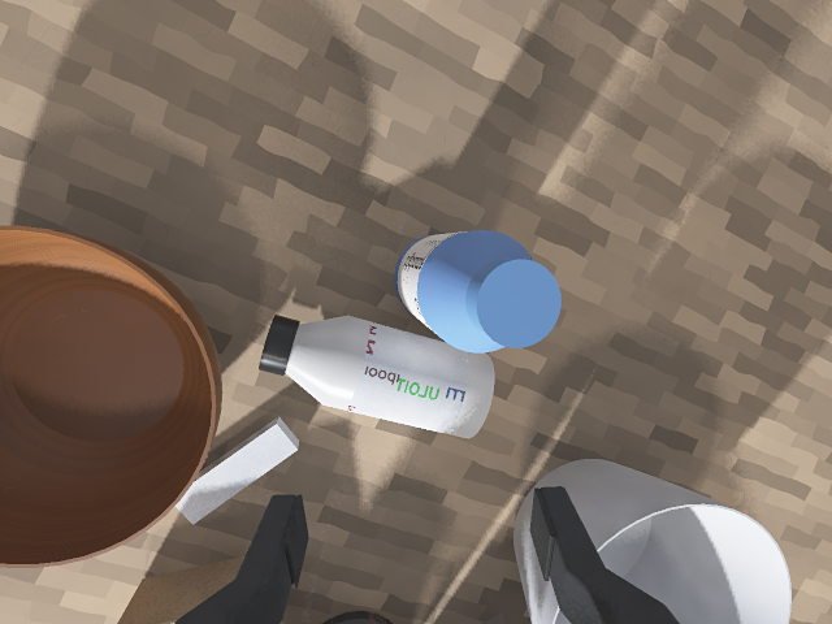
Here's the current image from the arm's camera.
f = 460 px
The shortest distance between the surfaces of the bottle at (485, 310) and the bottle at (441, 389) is 7 mm.
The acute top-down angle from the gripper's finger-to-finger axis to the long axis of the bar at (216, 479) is 32°.
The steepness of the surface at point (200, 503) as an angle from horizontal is 0°.
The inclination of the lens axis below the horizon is 77°.
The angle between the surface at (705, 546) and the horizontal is 77°.
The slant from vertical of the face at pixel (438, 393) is 85°.
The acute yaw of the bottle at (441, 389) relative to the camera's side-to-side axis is 17°.
